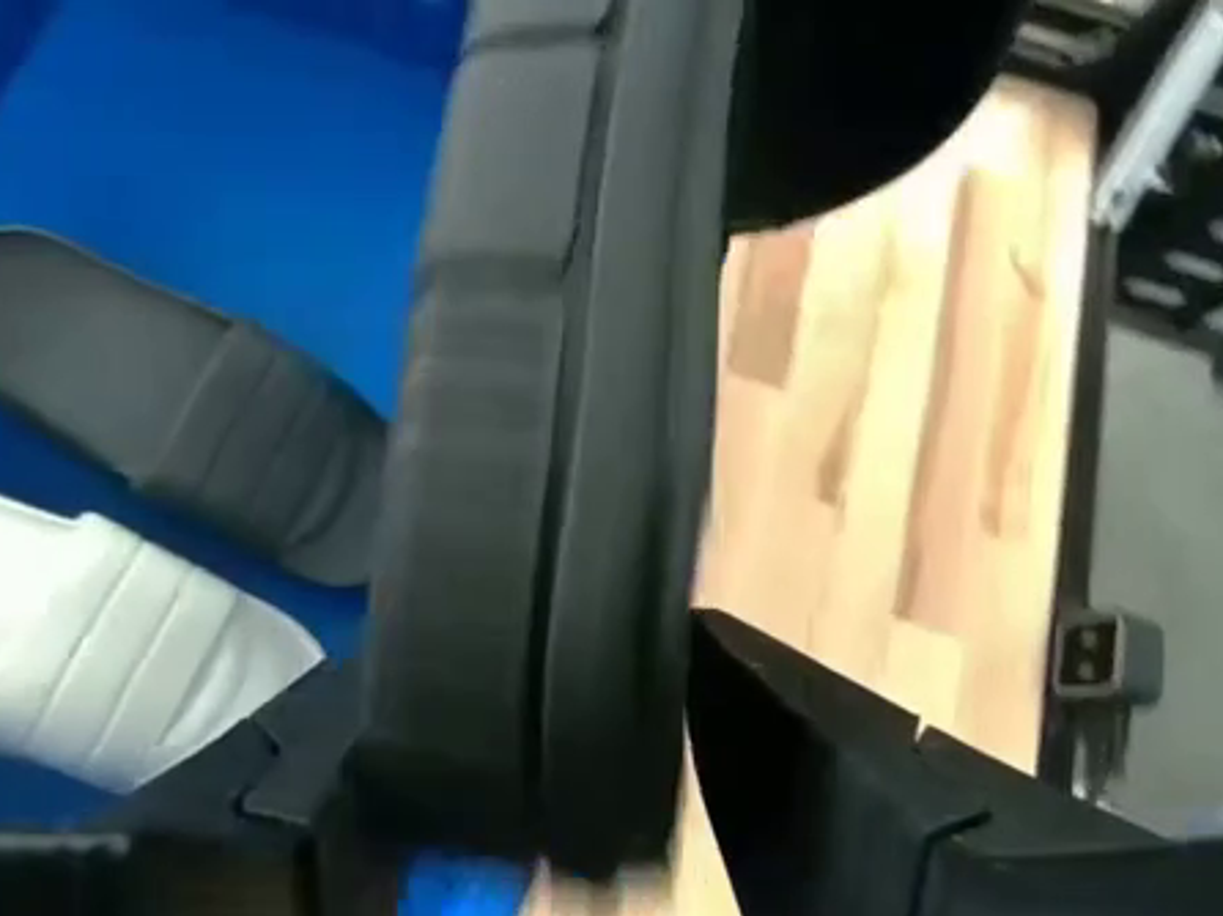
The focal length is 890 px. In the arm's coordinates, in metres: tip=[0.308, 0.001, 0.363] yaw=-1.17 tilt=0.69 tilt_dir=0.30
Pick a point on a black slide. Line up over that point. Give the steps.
Black slide: at (160, 382)
Where the gripper would land: (453, 774)
Gap right in the image ~ -0.142 m
Gap up in the image ~ 0.167 m
Image right, in the arm's axes = (cos(yaw), sin(yaw)) = (cos(-1.17), sin(-1.17)) = (0.390, -0.921)
Image up, in the arm's axes = (-sin(yaw), cos(yaw)) = (0.921, 0.390)
Move = gap right * image right + gap up * image up = -0.142 * (0.390, -0.921) + 0.167 * (0.921, 0.390) = (0.098, 0.196) m
Goal = tip + move = (0.308, 0.001) + (0.098, 0.196) = (0.406, 0.197) m
Length of the move = sqrt(0.098**2 + 0.196**2) = 0.219 m
Lined up already (within 0.02 m)? 0.219 >= 0.02, so no
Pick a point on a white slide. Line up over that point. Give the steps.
White slide: at (56, 632)
Where the gripper would land: (453, 774)
Gap right in the image ~ -0.166 m
Gap up in the image ~ 0.049 m
Image right, in the arm's axes = (cos(yaw), sin(yaw)) = (cos(-1.17), sin(-1.17)) = (0.390, -0.921)
Image up, in the arm's axes = (-sin(yaw), cos(yaw)) = (0.921, 0.390)
Move = gap right * image right + gap up * image up = -0.166 * (0.390, -0.921) + 0.049 * (0.921, 0.390) = (-0.020, 0.172) m
Goal = tip + move = (0.308, 0.001) + (-0.020, 0.172) = (0.288, 0.173) m
Length of the move = sqrt((-0.020)**2 + 0.172**2) = 0.173 m
Lined up already (within 0.02 m)? 0.173 >= 0.02, so no
